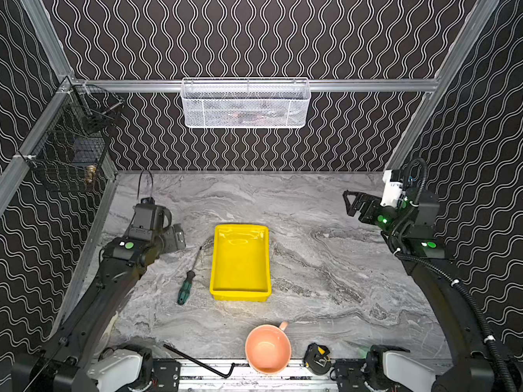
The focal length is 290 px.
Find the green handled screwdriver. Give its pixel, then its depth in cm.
(185, 290), 88.4 cm
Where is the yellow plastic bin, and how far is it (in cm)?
(241, 255), 98.4 cm
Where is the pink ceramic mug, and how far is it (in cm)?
(268, 346), 80.0 cm
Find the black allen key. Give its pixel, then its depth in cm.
(225, 376), 76.3 cm
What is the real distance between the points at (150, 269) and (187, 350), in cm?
28.3
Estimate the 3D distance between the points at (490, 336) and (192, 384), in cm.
64.4
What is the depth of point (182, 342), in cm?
81.8
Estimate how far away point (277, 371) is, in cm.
70.8
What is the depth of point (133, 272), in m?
0.531
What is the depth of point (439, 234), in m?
0.957
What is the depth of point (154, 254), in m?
0.603
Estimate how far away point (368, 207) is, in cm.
69.3
